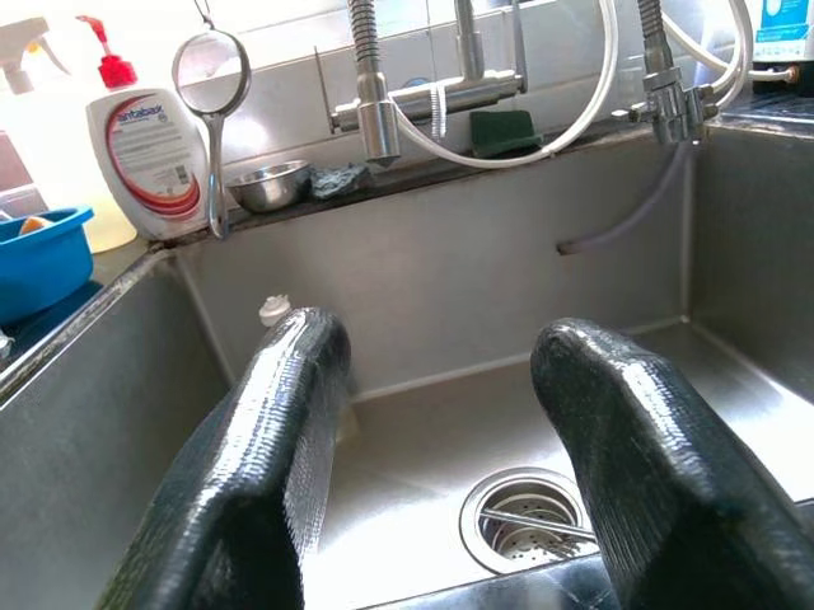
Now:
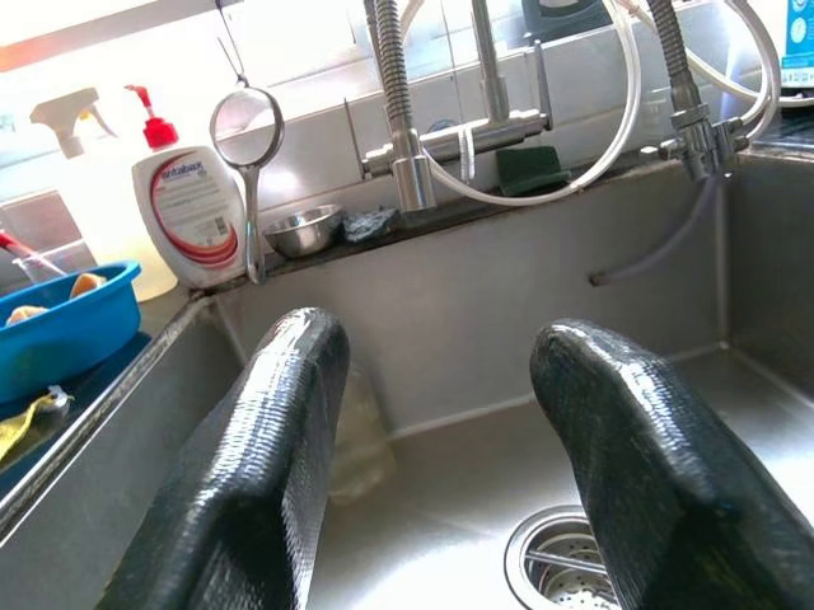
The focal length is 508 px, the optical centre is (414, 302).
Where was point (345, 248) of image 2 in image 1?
[312, 204]
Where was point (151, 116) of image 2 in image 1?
[107, 52]
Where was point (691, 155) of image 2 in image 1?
[661, 120]
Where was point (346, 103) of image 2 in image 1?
[316, 54]
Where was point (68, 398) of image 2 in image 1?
[8, 340]
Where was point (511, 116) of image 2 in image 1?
[486, 75]
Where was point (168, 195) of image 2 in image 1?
[125, 139]
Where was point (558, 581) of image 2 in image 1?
[512, 539]
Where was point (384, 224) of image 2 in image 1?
[352, 181]
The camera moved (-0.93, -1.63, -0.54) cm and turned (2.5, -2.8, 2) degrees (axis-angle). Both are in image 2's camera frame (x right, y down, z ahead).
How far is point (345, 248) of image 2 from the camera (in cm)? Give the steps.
Match in image 1: (312, 204)
Lens distortion: small
With the camera's turn undone = (312, 204) rotated by (-2.5, 2.8, -2) degrees = (335, 231)
Parallax in y = 231 - 248 = -17 px
Pixels from centre = 231 - 302 = -71 px
Depth = (focal length * move down - pixels from centre * move ahead) / parallax = (508 * (-1.63) - (-71) * (-0.54)) / (-17) = (-828.04 - 38.34) / (-17) = -866.38 / (-17) = 51.0 cm
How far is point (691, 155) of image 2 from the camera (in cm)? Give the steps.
Match in image 1: (661, 120)
Lens distortion: small
With the camera's turn undone = (661, 120) rotated by (-2.5, 2.8, -2) degrees = (682, 131)
Parallax in y = 131 - 155 = -24 px
Pixels from centre = 131 - 302 = -171 px
Depth = (focal length * move down - pixels from centre * move ahead) / parallax = (508 * (-1.63) - (-171) * (-0.54)) / (-24) = (-828.04 - 92.34) / (-24) = -920.38 / (-24) = 38.3 cm
